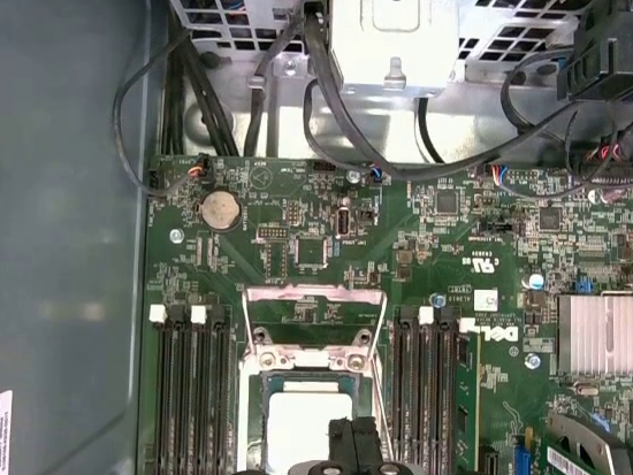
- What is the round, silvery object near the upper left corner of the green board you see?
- A coin cell battery
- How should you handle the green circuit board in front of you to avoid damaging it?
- Ground yourself against static and hold it only by its edges, without pressing on the components.
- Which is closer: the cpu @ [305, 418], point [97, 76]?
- point [97, 76]
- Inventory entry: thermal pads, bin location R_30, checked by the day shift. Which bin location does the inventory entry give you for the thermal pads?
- R_30
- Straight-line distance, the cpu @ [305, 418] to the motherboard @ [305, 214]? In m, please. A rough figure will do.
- 0.11 m
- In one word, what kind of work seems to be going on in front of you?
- Assembly
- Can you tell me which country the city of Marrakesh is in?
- Marrakesh is in Morocco.
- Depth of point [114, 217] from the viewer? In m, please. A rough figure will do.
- 0.21 m
